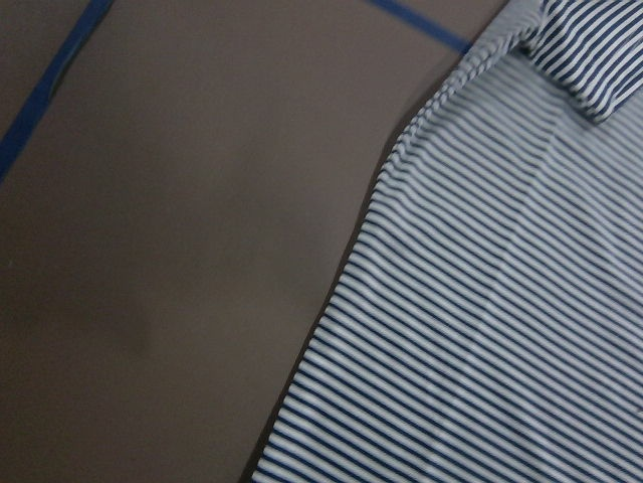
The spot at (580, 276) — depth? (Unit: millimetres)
Roughly 298 mm.
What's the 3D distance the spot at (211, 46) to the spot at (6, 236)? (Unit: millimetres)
I'd say 137 mm.
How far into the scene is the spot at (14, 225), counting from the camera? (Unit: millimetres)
The depth is 216 mm.
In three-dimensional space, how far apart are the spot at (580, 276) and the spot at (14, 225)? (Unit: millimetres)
Roughly 319 mm.
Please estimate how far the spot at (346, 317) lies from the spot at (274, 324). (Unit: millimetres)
Looks like 39 mm.
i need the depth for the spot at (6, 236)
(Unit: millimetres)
Around 215 mm.
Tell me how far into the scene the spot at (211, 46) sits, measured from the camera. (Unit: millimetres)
Maybe 246 mm.
